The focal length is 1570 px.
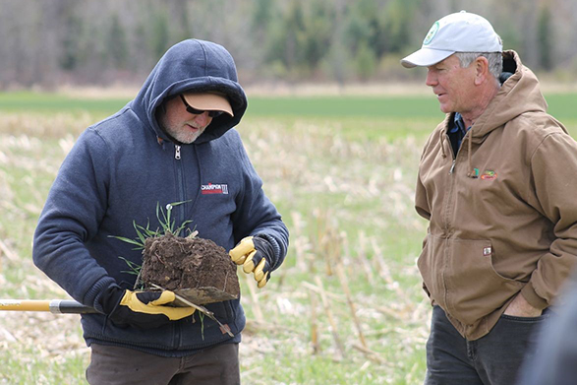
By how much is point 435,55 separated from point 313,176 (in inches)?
1019

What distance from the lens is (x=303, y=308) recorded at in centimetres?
1588

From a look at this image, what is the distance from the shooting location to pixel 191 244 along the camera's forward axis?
691cm

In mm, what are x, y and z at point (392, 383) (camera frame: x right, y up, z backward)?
(786, -1438, -11877)

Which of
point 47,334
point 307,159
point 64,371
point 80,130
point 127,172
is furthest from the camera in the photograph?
point 80,130

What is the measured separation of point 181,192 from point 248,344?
6.52 meters

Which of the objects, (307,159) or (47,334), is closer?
(47,334)

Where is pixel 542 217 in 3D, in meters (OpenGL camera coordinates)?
(1.17, -0.11, -7.25)

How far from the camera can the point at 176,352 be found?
716 centimetres

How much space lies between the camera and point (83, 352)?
12.6m

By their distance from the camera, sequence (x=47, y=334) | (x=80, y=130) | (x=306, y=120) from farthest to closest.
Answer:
(x=306, y=120) > (x=80, y=130) > (x=47, y=334)

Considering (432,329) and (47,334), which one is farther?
(47,334)

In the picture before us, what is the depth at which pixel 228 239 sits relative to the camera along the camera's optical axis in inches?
297

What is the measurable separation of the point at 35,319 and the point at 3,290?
1.87 meters

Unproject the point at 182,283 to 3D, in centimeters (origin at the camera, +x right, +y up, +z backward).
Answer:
(-46, -39, -684)

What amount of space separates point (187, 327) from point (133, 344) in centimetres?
27

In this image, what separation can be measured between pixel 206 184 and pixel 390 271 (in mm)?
11935

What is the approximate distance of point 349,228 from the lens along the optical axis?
24.3 m

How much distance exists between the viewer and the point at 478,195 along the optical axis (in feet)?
23.6

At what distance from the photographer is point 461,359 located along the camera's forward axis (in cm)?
771

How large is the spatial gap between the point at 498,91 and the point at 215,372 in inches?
74.0

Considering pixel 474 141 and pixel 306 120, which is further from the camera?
pixel 306 120

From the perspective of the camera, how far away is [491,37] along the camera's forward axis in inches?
294
